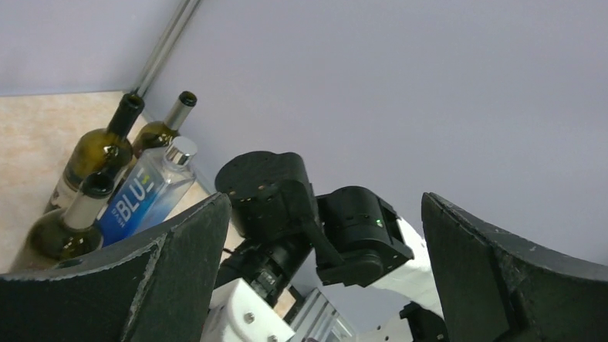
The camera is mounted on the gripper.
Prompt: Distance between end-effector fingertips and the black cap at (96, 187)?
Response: 30.2 cm.

